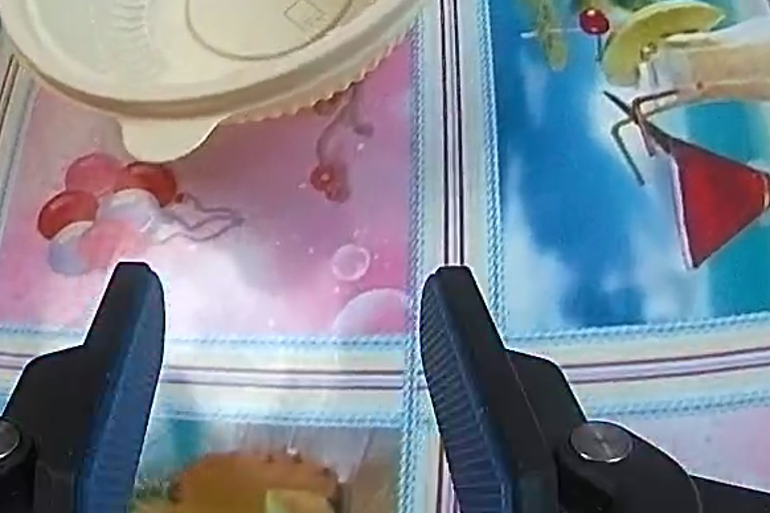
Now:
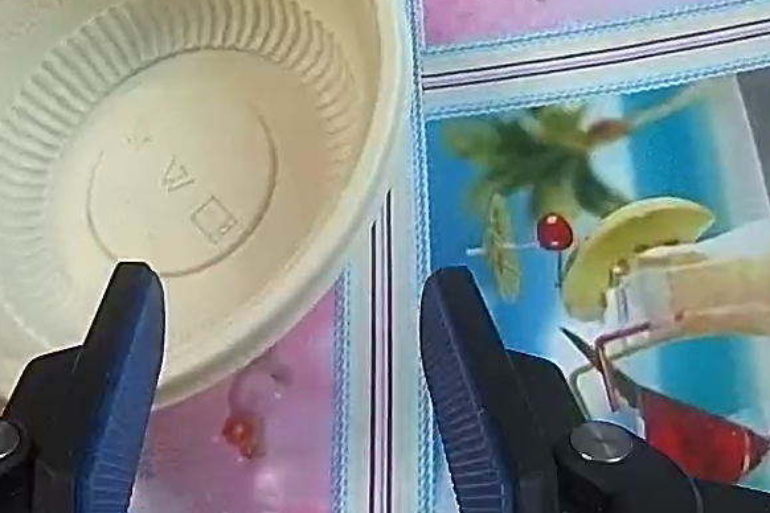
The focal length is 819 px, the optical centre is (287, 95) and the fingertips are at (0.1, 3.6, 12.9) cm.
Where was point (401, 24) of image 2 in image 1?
out of view
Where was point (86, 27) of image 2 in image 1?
out of view
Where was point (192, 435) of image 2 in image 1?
[280, 185]
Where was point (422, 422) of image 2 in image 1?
[491, 164]
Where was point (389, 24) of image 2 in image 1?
out of view
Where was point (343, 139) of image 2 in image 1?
out of view
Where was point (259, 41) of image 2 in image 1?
out of view
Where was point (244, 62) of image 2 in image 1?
out of view
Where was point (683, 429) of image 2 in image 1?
[710, 172]
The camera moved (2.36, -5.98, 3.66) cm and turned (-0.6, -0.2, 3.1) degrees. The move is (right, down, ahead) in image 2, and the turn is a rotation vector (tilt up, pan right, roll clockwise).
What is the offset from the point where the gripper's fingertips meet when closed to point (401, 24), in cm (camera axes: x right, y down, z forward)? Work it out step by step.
Same point in image 1: out of view, so can't triangulate
Depth ≈ 16.6 cm
Right of the camera = (x - centre x) × depth / focal length = (401 - 287) × 16.6 / 819 = 2.3 cm
Down from the camera = (y - centre y) × depth / focal length = (24 - 95) × 16.6 / 819 = -1.4 cm
From the fingertips = (right, down, depth) - fingertips = (2.3, -1.4, 16.6) - (0.1, 3.6, 12.9) = (2.2, -5.0, 3.7) cm
If I closed now, would that point be between the fingertips? no
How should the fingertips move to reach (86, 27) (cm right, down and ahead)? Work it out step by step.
Same point in image 1: out of view, so can't triangulate
Depth ≈ 23.7 cm
Right of the camera ≈ -6.0 cm
Down from the camera ≈ -2.0 cm
From the fingertips = (right, down, depth) - fingertips = (-6.0, -2.0, 23.7) - (0.1, 3.6, 12.9) = (-6.1, -5.6, 10.8) cm
If I closed now, would that point be between the fingertips? no
